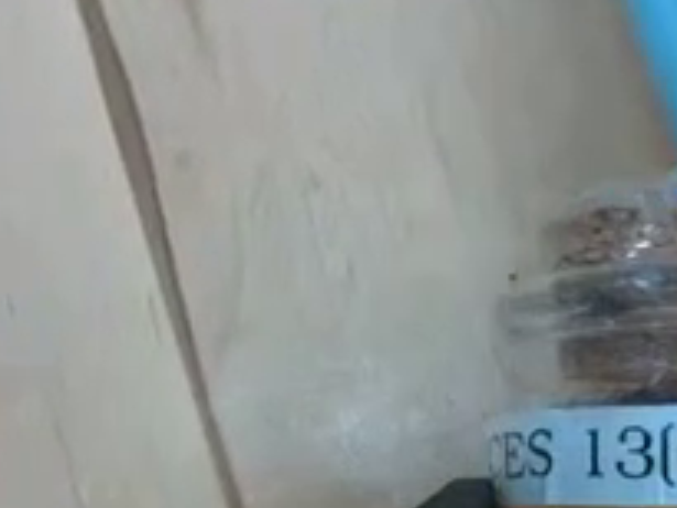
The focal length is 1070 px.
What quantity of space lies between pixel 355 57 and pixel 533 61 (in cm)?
2.1

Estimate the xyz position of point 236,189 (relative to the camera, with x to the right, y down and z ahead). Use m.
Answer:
(-0.011, -0.007, 0.135)

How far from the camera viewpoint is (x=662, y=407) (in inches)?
3.54

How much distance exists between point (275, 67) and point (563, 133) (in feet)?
0.12

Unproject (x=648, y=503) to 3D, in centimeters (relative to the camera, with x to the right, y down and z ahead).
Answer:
(2.6, 2.1, 8.9)

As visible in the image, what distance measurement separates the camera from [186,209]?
136mm

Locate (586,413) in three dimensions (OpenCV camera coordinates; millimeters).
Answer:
(22, 14, 93)

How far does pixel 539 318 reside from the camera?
10.5 centimetres

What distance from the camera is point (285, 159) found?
5.27 inches

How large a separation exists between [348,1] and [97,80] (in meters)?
0.03

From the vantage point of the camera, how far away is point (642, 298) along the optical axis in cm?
9.7

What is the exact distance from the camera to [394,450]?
4.99 inches

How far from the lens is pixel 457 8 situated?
13.1 cm

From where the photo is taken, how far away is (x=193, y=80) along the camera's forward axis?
13.8 cm

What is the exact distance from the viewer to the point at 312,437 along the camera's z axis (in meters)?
0.13

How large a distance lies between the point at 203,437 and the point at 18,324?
0.085 feet
